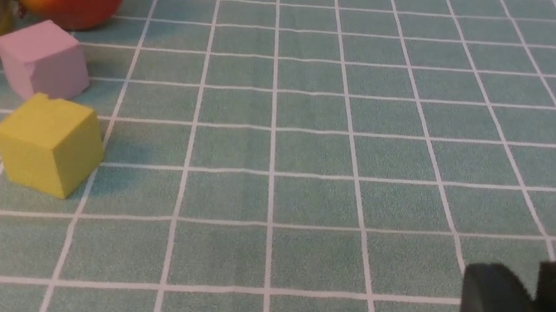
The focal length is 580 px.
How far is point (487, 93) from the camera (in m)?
0.40
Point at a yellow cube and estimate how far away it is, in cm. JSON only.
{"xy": [47, 135], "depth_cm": 28.3}
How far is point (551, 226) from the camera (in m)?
0.31
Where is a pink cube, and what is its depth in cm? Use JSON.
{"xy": [41, 51], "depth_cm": 33.6}
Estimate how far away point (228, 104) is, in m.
0.37
